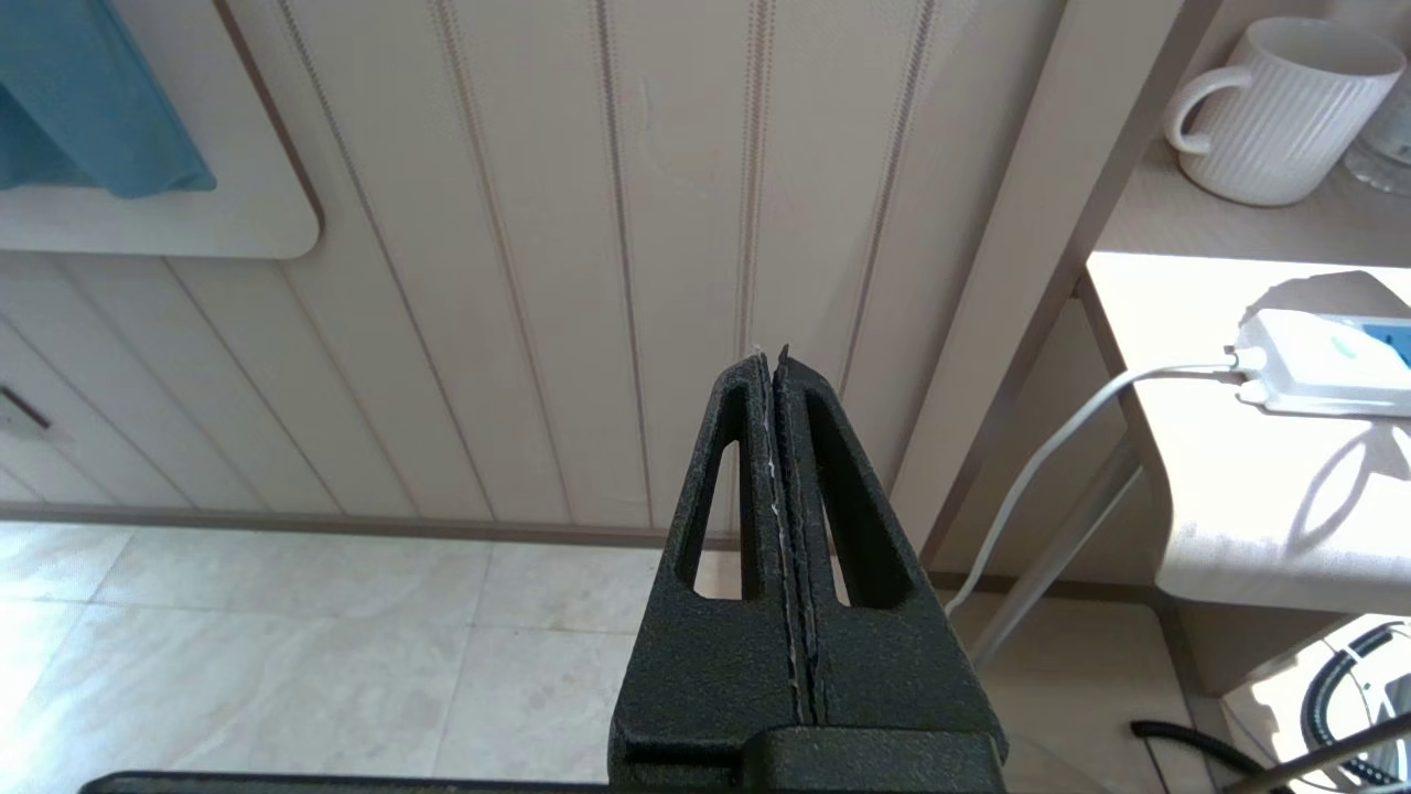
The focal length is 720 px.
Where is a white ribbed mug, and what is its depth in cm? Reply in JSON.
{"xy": [1274, 111], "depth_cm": 46.0}
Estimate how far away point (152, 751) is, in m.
1.06
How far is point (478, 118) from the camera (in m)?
0.66
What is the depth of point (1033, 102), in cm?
56.2
